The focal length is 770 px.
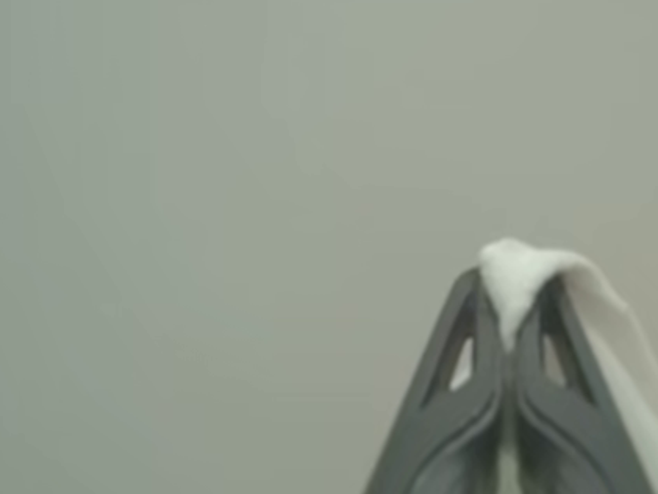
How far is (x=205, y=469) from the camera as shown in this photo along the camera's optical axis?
1.210 ft

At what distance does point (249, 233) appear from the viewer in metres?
0.368

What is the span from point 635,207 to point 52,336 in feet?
0.934

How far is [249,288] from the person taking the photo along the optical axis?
36.8 centimetres

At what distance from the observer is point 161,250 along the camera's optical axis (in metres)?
0.366

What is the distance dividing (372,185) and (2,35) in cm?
17.5

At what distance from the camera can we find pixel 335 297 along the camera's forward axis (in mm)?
369

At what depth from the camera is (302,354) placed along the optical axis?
36.9cm

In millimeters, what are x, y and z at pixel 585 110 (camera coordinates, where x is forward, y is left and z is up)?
(370, -129, 70)

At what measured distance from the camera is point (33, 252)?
14.36 inches

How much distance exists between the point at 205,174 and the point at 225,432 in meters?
0.120

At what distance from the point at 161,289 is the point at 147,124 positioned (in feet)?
0.248

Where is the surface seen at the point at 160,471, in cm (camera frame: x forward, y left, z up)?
(36.8, 7.6, -10.3)

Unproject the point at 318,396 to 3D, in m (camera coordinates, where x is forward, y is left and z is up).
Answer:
(0.370, 0.004, -0.071)

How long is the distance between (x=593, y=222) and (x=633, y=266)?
32 millimetres

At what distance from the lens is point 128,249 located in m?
0.366

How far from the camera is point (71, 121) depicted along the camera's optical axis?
0.364 metres

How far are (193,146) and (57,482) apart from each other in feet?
0.535
